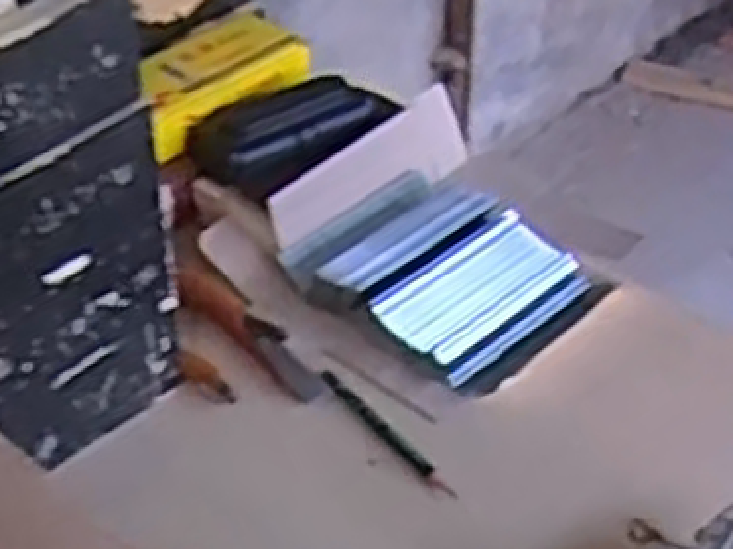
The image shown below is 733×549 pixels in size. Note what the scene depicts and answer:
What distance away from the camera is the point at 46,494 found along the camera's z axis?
495 mm

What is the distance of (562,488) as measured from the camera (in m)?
0.680

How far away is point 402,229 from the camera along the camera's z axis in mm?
791

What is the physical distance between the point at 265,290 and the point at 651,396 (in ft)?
0.719

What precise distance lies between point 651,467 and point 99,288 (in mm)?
281

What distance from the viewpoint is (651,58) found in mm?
2029

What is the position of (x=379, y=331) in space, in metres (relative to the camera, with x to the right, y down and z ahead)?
(0.007, 0.030, 0.745)

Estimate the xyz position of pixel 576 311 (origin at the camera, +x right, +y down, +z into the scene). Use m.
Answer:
(0.114, 0.020, 0.756)

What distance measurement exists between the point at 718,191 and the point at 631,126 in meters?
0.172

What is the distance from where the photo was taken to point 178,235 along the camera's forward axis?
814 millimetres

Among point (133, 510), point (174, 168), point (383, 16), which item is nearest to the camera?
point (133, 510)

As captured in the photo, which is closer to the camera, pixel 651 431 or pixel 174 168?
pixel 651 431

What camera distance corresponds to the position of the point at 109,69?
592mm

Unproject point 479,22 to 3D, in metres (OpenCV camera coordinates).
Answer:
(0.141, -0.312, 1.730)

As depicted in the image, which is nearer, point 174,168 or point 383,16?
point 174,168

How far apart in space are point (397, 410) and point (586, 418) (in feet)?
0.316

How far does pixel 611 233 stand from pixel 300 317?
1116mm

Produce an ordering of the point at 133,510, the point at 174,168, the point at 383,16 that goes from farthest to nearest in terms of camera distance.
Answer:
the point at 383,16 > the point at 174,168 > the point at 133,510

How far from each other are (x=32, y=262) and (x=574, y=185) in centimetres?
136.7

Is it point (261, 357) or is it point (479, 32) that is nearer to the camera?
point (261, 357)

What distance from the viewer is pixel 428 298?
0.749 metres

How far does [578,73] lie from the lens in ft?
6.374

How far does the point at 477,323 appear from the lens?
0.740m
